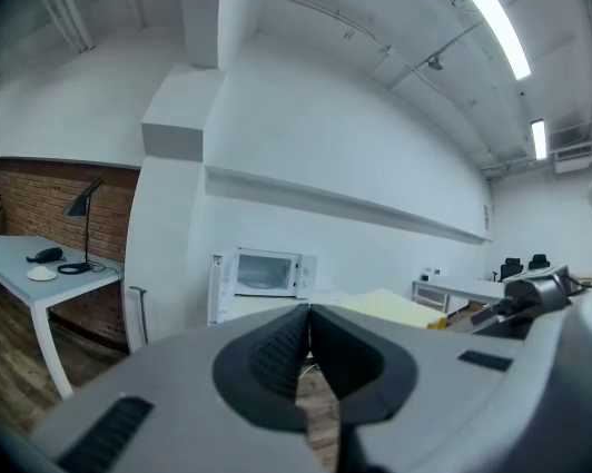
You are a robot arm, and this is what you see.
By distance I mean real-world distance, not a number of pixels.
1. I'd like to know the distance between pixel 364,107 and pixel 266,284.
Approx. 1796 mm
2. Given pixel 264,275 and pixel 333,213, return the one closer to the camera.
Pixel 264,275
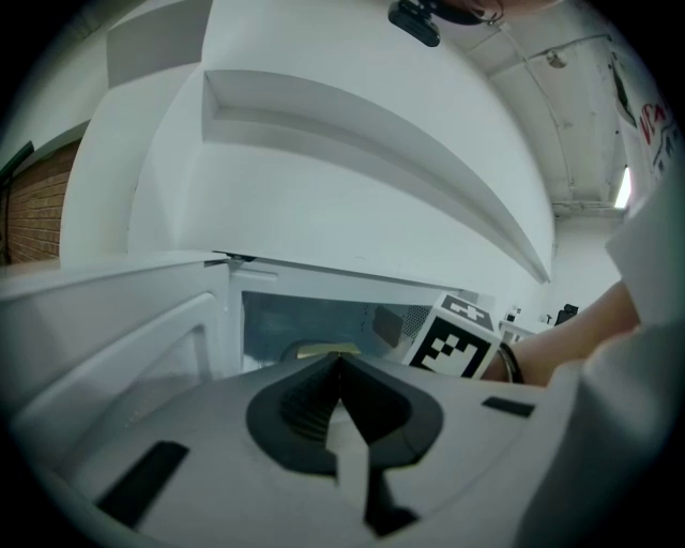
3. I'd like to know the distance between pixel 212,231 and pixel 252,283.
Approx. 395 mm
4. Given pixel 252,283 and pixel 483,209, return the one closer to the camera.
Pixel 252,283
